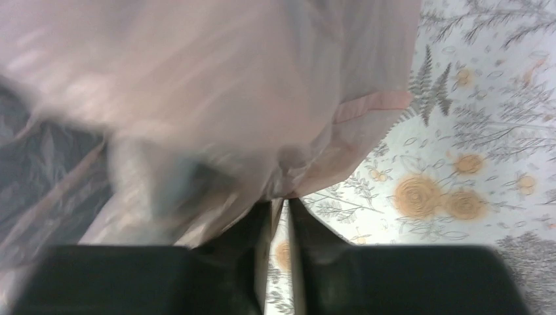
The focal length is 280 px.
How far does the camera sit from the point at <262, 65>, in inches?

The camera is 4.6in from the point at <262, 65>.

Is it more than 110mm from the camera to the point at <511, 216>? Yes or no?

Yes.

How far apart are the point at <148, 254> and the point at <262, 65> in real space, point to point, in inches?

My estimate is 3.9in.

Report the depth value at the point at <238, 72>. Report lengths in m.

The point at <238, 72> sits about 0.118m away.

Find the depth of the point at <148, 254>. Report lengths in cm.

Close to 3.4cm.

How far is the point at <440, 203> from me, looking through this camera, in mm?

Somewhere near 277mm.

